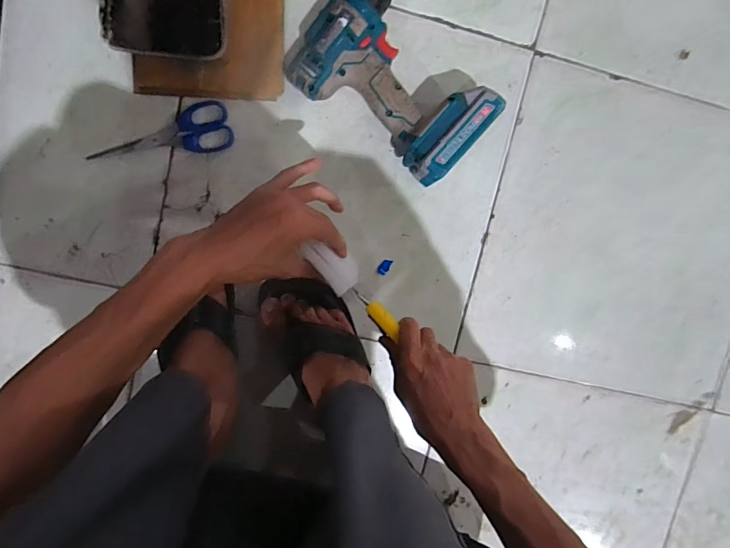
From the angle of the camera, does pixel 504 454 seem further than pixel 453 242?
No

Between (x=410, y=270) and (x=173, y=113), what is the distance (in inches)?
13.44

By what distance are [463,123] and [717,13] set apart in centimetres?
40.6

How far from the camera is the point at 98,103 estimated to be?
1.542 feet

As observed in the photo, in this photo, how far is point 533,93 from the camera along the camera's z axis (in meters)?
0.507

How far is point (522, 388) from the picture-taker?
56.7 centimetres

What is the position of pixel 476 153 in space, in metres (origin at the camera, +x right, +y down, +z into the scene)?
(0.139, -0.150, 0.510)

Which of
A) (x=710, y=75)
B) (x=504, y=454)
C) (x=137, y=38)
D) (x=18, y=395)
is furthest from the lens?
(x=710, y=75)

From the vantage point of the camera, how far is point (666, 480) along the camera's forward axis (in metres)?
0.606

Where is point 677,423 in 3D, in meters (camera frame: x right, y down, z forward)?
(0.455, 0.218, 0.596)

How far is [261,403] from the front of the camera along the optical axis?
0.535m

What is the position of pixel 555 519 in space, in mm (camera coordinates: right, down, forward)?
(162, 208, 347)

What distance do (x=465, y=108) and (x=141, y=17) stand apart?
0.346 metres

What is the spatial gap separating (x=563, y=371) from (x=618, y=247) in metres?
0.185

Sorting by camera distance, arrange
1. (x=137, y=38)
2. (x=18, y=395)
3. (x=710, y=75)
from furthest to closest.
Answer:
1. (x=710, y=75)
2. (x=137, y=38)
3. (x=18, y=395)

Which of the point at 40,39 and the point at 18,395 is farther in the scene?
the point at 40,39

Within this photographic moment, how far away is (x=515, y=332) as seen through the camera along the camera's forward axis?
1.829ft

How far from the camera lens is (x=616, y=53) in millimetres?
510

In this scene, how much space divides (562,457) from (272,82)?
2.073ft

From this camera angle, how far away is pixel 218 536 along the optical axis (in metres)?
0.448

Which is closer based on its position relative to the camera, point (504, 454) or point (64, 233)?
point (504, 454)

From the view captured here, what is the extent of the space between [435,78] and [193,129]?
0.295 meters

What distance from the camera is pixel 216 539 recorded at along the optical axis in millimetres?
445
